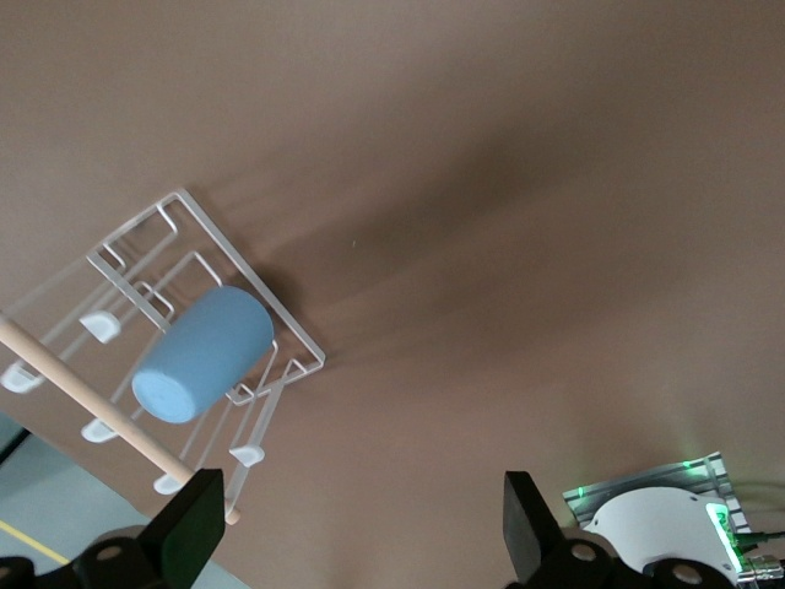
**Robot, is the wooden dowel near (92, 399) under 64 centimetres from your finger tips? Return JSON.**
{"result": true}

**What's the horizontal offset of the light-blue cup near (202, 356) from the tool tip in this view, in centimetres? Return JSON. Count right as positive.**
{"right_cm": -14.3}

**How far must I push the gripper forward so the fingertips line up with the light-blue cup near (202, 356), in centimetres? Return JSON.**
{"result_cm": 21.1}

